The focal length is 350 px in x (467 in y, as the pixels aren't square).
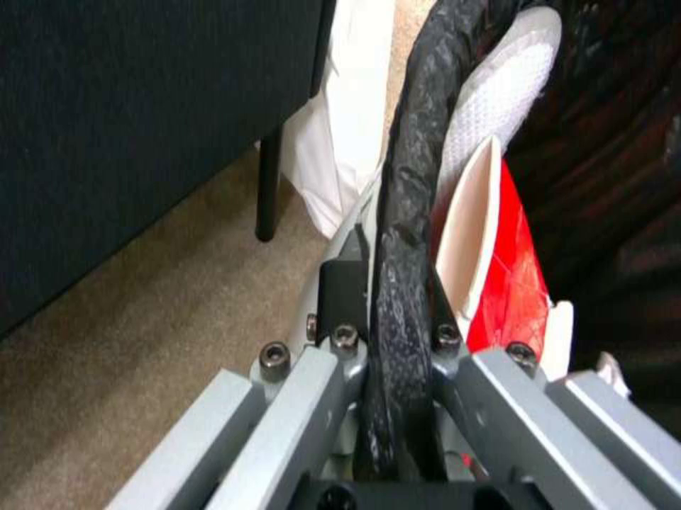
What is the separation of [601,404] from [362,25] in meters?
0.309

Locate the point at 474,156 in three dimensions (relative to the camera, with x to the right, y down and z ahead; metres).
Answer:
(0.060, -0.033, 0.150)

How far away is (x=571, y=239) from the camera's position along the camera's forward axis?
0.724 feet

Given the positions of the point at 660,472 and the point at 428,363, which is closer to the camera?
the point at 660,472

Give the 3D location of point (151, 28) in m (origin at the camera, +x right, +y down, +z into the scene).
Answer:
(-0.088, -0.081, 0.163)

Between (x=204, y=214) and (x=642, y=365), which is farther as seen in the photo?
(x=204, y=214)

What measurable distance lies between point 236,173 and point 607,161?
432 mm

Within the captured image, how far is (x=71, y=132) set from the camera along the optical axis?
6.30 inches

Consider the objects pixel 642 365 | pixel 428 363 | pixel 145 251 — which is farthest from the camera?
pixel 145 251

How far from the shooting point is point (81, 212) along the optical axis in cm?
18.8

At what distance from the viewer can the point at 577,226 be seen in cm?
21.6

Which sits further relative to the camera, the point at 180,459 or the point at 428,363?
the point at 428,363

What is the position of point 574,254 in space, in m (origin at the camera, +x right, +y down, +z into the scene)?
(0.155, -0.001, 0.223)

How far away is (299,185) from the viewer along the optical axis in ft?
1.478

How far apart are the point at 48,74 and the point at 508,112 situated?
194mm

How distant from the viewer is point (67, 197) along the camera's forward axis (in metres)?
0.176

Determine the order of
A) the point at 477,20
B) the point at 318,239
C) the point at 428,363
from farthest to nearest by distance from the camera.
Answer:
the point at 318,239 → the point at 477,20 → the point at 428,363

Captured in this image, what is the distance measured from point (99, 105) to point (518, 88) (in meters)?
0.193

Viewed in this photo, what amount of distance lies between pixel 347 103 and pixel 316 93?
0.038 metres

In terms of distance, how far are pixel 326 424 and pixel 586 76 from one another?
0.643 ft

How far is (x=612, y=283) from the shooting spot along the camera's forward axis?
21.2 cm

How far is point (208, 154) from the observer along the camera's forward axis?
0.812 ft

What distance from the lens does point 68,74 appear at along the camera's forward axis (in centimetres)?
14.6
